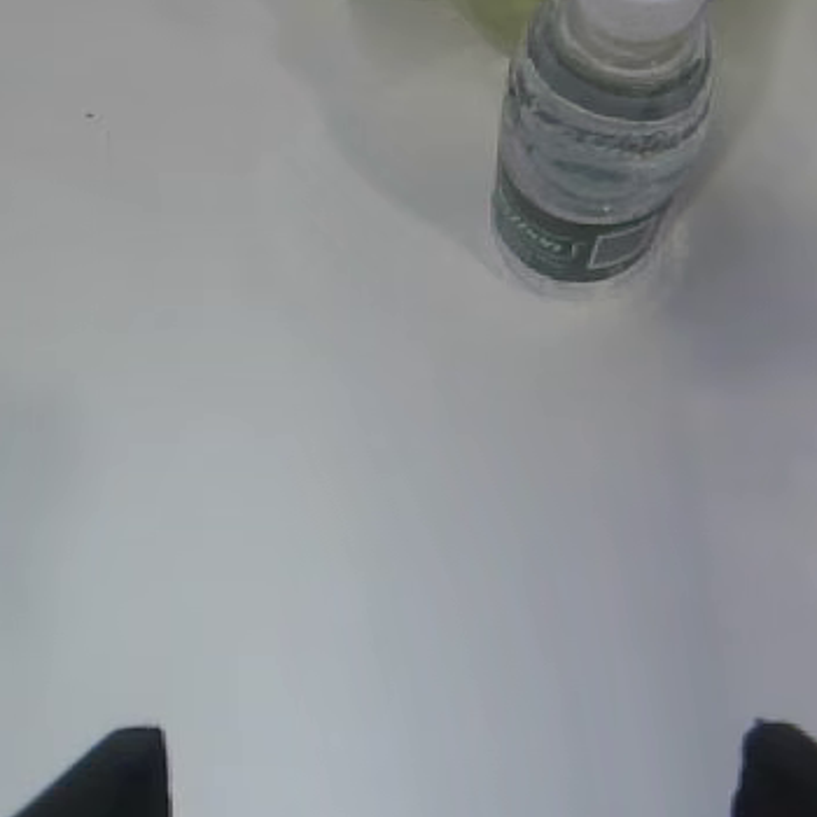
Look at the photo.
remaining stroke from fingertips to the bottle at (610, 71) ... 8.2 inches
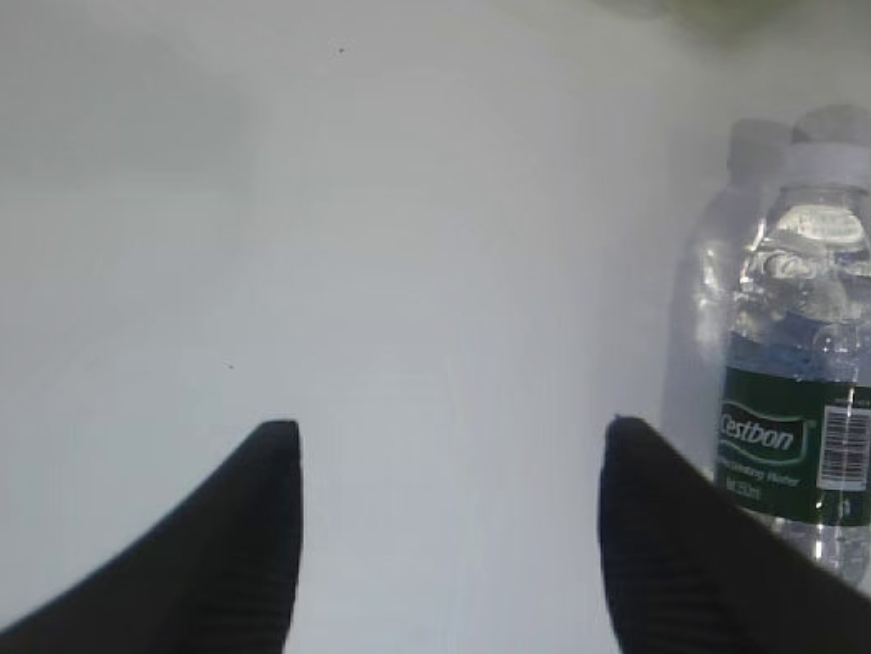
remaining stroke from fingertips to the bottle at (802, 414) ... 6.7 inches
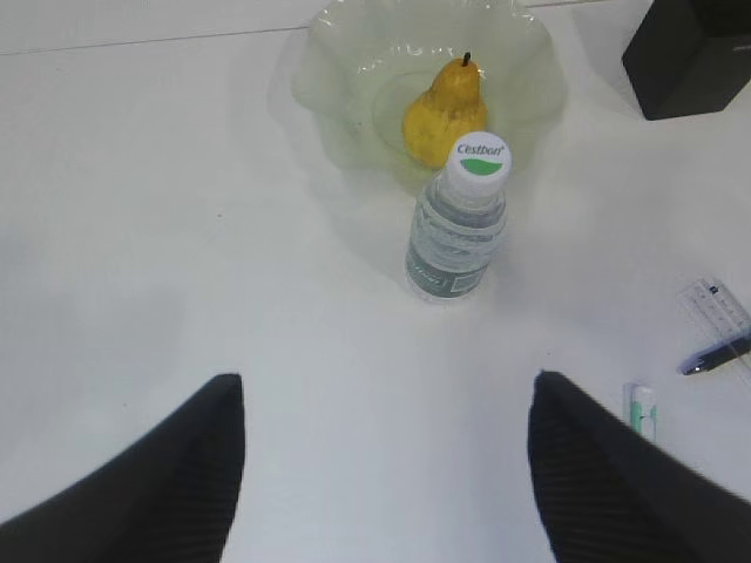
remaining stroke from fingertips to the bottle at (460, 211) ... 8.1 inches
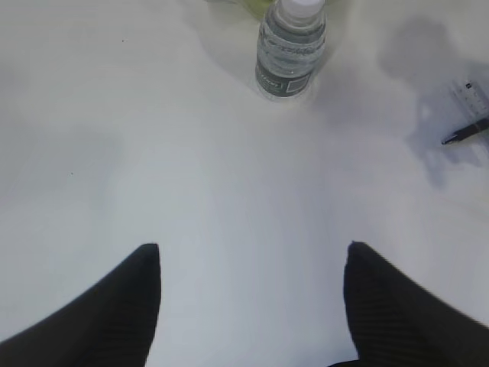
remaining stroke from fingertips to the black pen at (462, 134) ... 12.1 inches
